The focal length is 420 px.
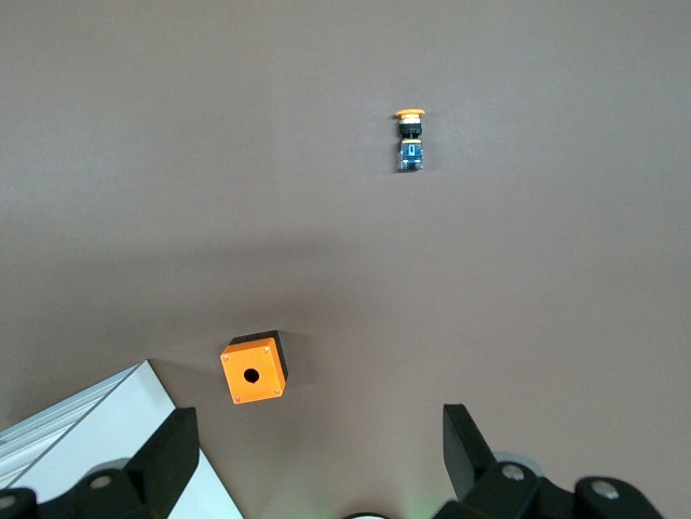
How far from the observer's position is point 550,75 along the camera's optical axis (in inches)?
21.82

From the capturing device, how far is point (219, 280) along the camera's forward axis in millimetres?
620

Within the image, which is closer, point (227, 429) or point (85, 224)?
point (85, 224)

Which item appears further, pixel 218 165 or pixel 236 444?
pixel 236 444

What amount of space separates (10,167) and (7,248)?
120mm

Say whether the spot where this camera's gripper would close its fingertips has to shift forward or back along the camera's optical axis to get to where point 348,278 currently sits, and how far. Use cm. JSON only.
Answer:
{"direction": "forward", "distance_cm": 45.2}

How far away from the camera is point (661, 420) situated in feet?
2.136

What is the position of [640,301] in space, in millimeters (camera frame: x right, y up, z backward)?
(434, -59, -614)

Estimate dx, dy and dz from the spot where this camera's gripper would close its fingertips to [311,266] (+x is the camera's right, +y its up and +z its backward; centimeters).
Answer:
(-4.3, 5.2, -44.9)

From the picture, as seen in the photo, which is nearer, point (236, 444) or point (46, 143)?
point (46, 143)

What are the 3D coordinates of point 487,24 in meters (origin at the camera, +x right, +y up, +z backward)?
(0.183, 0.310, -0.543)

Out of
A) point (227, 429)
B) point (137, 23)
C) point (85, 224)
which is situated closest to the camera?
point (137, 23)

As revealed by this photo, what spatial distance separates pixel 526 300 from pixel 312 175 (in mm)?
362

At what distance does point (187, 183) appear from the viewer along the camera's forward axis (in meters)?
0.592

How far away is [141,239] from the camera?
2.000ft

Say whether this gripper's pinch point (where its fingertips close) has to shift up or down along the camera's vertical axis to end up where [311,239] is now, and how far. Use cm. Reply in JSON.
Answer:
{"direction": "up", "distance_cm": 9.1}

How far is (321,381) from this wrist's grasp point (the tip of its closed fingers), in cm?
50.2

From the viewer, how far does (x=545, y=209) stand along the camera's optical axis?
59.0cm

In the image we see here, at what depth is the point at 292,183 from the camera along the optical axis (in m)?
0.590

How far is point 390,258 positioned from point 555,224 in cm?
24.0

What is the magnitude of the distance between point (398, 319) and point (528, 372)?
0.219m

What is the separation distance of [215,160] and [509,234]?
16.92 inches

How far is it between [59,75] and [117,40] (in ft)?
0.309

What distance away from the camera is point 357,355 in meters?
0.639

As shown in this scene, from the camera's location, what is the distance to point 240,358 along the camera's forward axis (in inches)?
22.75

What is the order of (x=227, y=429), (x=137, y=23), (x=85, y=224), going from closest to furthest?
(x=137, y=23) → (x=85, y=224) → (x=227, y=429)

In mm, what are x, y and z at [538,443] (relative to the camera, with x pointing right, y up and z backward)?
(304, -292, -664)
